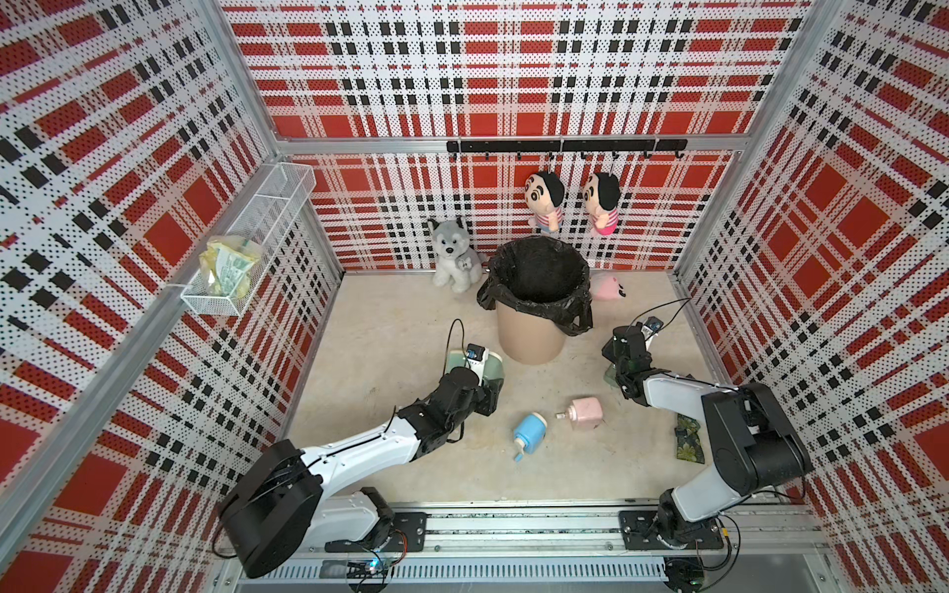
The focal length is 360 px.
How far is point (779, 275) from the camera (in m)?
0.853
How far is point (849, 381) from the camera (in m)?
0.685
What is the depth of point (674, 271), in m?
1.264
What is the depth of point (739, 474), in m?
0.462
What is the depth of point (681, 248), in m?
1.208
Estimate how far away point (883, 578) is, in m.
0.631
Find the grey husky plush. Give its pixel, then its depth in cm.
(458, 265), 111.0 cm
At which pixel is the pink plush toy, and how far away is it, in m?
(608, 288), 1.096 m
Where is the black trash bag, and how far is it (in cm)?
(540, 274), 98.8 cm
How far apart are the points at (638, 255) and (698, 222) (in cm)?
20.3
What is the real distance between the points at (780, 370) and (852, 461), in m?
0.222
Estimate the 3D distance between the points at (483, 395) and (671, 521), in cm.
41.3
